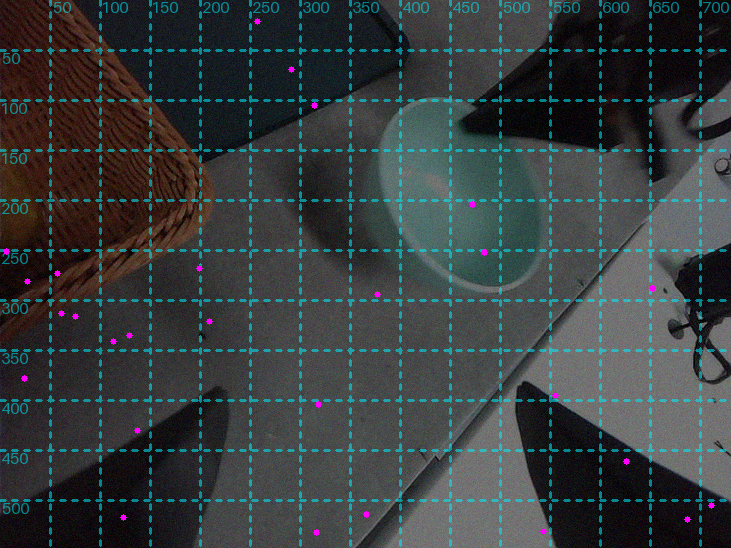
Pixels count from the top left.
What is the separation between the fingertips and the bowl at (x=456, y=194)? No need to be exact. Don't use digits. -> two hundred seventy-three millimetres
